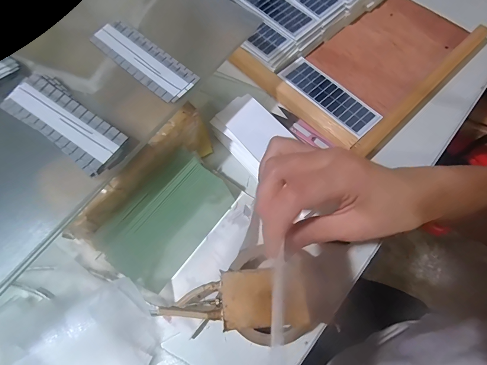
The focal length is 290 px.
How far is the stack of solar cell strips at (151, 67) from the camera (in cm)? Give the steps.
Opposite edges: (100, 28), (186, 92)
Real size ≈ 11.0 cm
Size in pixels = √((186 - 100)² + (92 - 28)²) = 107 px
Depth = focal length · real size / size in pixels = 290 · 11.0 / 107 = 29.8 cm
